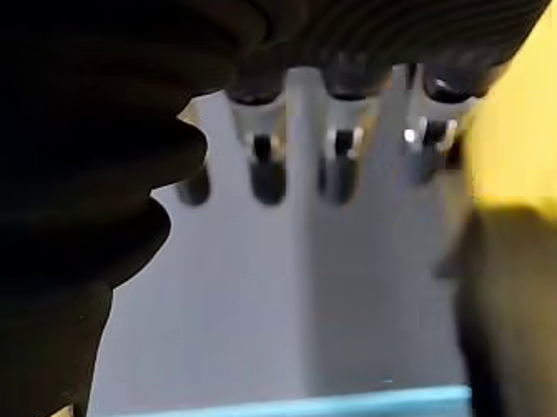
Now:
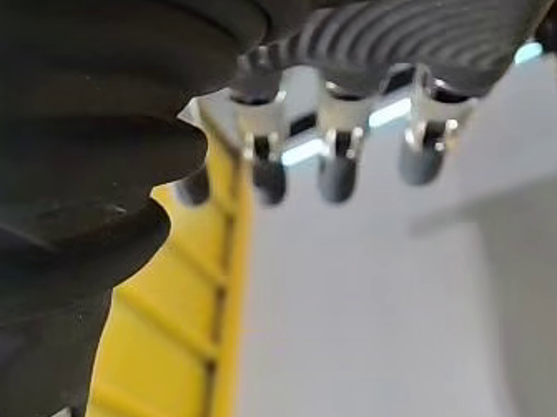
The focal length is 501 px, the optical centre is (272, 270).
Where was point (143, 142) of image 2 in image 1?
on the gripper
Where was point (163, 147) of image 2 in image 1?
on the gripper
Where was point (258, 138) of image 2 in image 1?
on the gripper
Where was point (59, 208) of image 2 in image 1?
on the gripper
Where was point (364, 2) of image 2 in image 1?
on the gripper
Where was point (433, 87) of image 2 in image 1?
on the gripper
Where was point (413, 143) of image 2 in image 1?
on the gripper
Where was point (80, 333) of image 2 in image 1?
on the gripper
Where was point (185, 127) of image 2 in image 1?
on the gripper
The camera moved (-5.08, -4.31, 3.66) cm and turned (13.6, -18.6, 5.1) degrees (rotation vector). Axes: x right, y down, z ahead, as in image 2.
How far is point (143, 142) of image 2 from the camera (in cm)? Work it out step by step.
Same point in image 1: it moves with the camera, so can't triangulate
Estimated depth ~ 6.0 cm
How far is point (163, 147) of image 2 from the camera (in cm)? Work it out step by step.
Same point in image 1: it moves with the camera, so can't triangulate
Estimated depth ~ 6.4 cm
